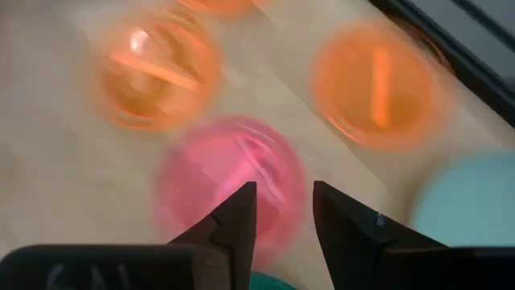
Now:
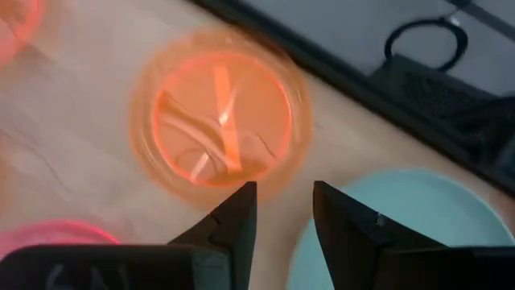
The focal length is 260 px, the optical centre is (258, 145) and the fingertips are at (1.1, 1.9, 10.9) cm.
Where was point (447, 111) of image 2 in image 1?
out of view
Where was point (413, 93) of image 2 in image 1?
out of view
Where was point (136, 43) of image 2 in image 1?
[323, 19]
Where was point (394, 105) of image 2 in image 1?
out of view
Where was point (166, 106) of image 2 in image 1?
[338, 66]
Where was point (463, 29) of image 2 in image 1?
out of view
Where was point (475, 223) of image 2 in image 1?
out of view
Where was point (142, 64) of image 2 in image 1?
[325, 35]
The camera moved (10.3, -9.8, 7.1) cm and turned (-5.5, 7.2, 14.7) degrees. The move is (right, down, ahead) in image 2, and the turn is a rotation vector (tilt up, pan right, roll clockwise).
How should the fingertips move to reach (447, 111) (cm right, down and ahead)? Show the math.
Match in image 1: out of view, so can't triangulate
Estimated depth ≈ 22.4 cm
Right of the camera ≈ 16.5 cm
Down from the camera ≈ -3.0 cm
From the fingertips = (right, down, depth) − fingertips = (16.5, -3.0, 22.4) − (1.1, 1.9, 10.9) = (15.4, -4.9, 11.5) cm
Between the fingers? no
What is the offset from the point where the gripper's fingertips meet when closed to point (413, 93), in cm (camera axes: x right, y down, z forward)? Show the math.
Match in image 1: out of view, so can't triangulate
Estimated depth ≈ 22.4 cm
Right of the camera = (x − centre x) × depth / focal length = (413 − 258) × 22.4 / 260 = 13.4 cm
Down from the camera = (y − centre y) × depth / focal length = (93 − 145) × 22.4 / 260 = -4.5 cm
From the fingertips = (right, down, depth) − fingertips = (13.4, -4.5, 22.4) − (1.1, 1.9, 10.9) = (12.3, -6.4, 11.5) cm
Between the fingers? no
